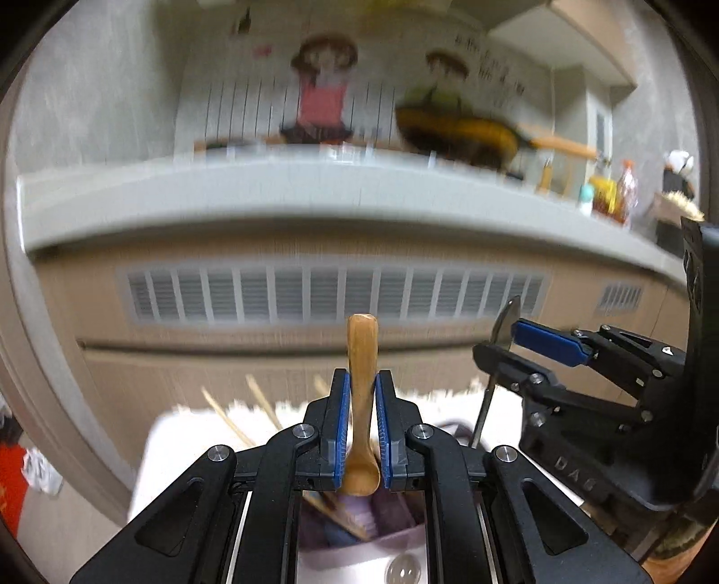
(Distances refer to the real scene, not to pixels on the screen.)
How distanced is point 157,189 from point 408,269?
0.274 meters

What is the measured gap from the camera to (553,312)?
38.0cm

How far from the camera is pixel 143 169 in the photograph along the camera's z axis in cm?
17.8

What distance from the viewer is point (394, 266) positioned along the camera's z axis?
29.5 cm

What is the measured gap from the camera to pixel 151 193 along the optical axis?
19.0 centimetres

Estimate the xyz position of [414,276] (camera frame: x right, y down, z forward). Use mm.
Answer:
(60, -30, 306)

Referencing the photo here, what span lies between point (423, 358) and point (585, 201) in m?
0.748

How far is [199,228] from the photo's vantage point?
0.781ft

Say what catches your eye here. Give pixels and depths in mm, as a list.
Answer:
- pan (459,135): 426 mm
- grey counter (315,198): 228 mm
- vent grille (333,292): 295 mm
- wooden spoon (361,387): 112 mm
- white cloth (166,440): 271 mm

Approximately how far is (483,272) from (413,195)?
144mm

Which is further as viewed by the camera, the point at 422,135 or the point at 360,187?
the point at 422,135

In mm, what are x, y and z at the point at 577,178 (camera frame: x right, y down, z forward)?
(793, -457, 698)

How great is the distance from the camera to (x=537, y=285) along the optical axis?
0.348 metres

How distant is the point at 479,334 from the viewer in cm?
36.3

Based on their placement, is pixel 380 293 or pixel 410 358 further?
pixel 410 358

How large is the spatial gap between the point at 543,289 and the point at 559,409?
13.25 inches

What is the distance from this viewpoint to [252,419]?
33.4 cm

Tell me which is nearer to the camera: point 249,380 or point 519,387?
point 519,387
